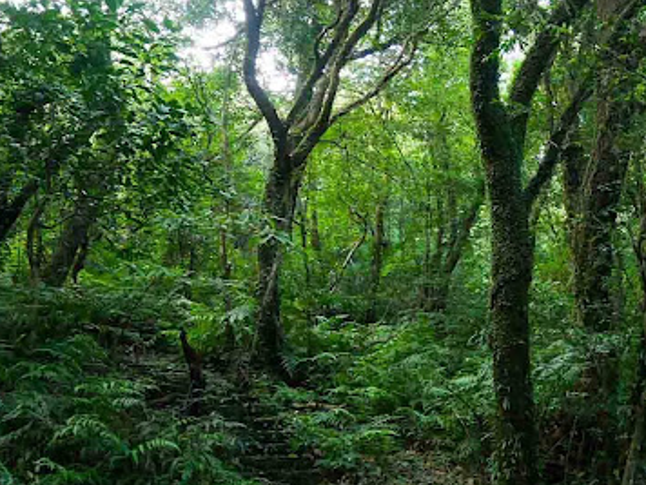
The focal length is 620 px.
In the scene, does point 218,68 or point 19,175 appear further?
point 218,68

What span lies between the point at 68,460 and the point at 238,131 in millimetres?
11962

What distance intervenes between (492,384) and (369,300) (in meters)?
6.60

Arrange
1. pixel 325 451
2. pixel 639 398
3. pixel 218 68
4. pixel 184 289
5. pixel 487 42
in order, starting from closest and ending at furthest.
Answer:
pixel 639 398 < pixel 487 42 < pixel 325 451 < pixel 184 289 < pixel 218 68

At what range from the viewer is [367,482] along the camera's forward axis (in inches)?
257

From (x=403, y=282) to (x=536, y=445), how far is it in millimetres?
7378

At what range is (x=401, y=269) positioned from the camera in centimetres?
1344

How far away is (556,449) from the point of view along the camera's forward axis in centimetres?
617

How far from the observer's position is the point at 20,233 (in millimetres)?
9426

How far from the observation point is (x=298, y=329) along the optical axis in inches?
406

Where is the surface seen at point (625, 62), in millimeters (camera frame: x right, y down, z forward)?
(2828, -1689, 5473)

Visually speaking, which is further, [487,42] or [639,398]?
[487,42]

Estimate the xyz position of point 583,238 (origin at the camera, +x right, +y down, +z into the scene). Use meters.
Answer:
(2.82, -0.04, 6.38)

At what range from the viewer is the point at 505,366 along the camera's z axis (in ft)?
18.6

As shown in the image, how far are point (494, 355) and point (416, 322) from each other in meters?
4.35

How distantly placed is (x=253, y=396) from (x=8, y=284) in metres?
3.01

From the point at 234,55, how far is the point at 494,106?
901cm

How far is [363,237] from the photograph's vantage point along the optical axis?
47.4ft

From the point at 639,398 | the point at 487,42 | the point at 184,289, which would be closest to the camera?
the point at 639,398

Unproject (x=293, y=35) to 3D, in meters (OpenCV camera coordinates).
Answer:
(-0.54, -4.20, 12.93)

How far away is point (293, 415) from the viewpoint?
24.3 feet

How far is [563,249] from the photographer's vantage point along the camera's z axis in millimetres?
7799

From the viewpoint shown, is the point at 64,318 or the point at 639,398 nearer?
the point at 639,398
